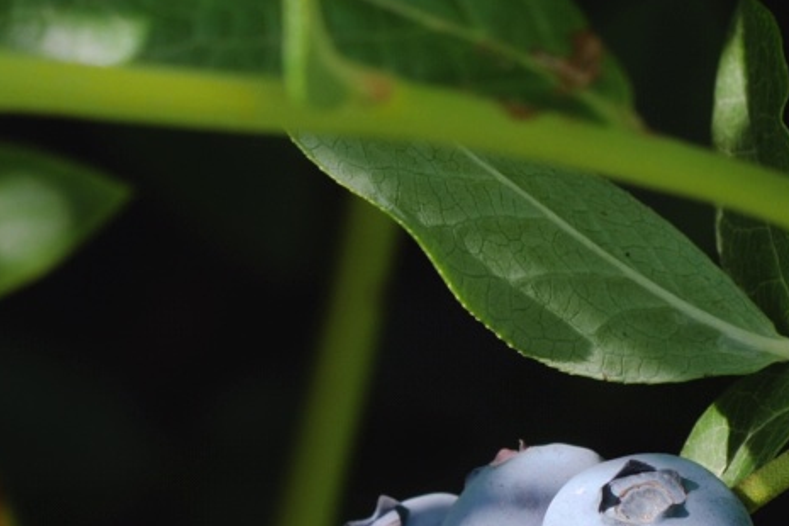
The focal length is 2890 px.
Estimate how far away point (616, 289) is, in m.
0.20
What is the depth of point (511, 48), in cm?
18.6
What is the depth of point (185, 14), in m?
0.19
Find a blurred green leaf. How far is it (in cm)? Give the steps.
Location: (562, 263)
Edges: (301, 138), (788, 358)
Size in the image = sqrt((788 - 301)^2 + (358 - 138)^2) = 534 px
Real size: about 3.8 cm
Distance from the camera = focal length * real size / size in the image = 2890 * 3.8 / 534 = 20.6 cm
